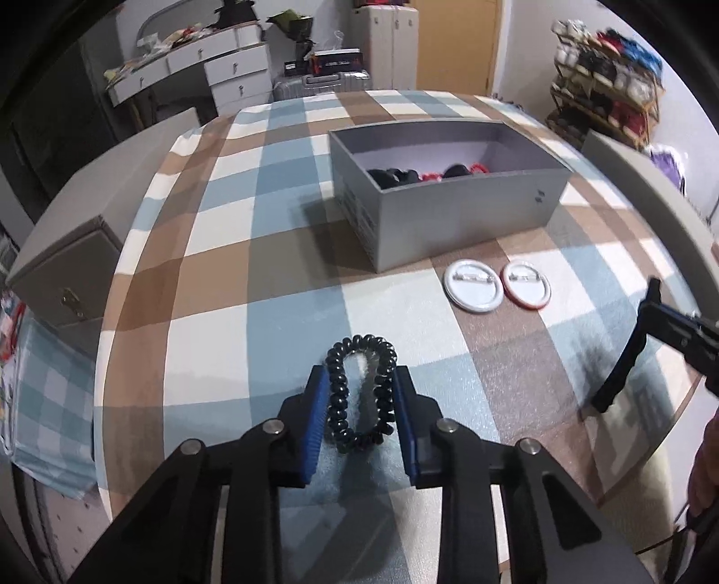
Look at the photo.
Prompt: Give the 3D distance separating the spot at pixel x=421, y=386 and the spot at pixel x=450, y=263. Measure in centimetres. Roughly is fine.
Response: 9 cm

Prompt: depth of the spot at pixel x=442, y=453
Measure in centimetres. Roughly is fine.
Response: 7 cm.

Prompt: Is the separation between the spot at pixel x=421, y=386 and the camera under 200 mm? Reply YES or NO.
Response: YES

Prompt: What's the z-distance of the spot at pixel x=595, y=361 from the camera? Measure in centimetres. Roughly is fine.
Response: Its depth is about 14 cm.

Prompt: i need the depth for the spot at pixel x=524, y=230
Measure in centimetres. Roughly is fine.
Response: Looks like 20 cm.

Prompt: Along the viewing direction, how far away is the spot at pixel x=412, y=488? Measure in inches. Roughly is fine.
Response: 4 in, roughly.

